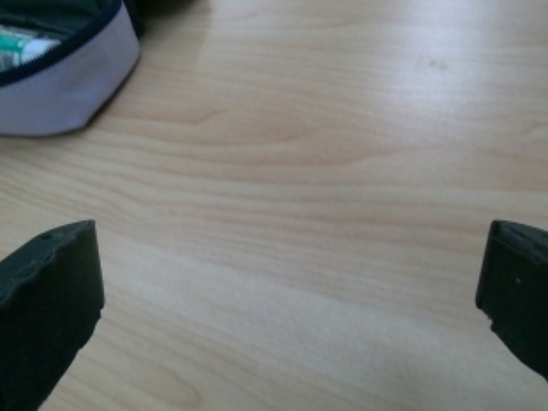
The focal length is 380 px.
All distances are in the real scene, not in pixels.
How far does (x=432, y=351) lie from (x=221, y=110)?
151 mm

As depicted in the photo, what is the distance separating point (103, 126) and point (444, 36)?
20.3cm

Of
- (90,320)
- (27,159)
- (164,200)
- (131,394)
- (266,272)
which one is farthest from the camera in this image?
(27,159)

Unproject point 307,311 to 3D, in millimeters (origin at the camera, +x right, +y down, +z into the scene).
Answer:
(12, 39, 141)

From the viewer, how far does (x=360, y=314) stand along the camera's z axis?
0.455 ft

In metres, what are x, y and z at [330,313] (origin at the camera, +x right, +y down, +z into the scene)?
(0.020, 0.039, 0.140)

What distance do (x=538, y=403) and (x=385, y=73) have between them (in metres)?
0.163

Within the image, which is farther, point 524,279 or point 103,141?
point 103,141

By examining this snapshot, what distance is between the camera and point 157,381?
0.427 ft

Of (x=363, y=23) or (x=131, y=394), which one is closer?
(x=131, y=394)

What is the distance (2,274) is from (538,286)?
0.306 ft

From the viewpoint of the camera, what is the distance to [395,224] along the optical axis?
6.24 inches

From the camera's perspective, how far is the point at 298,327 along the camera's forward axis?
13.8 cm

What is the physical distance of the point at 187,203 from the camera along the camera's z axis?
17.2 cm

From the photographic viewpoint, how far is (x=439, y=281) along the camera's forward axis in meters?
0.143

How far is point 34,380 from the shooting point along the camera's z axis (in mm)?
61

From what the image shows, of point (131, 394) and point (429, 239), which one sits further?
point (429, 239)

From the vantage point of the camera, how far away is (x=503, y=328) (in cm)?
8.0

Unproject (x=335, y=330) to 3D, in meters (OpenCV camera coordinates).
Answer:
(0.022, 0.044, 0.136)

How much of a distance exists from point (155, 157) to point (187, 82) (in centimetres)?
5.9

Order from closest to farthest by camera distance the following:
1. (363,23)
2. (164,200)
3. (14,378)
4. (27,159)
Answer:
(14,378), (164,200), (27,159), (363,23)

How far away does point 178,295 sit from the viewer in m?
0.148
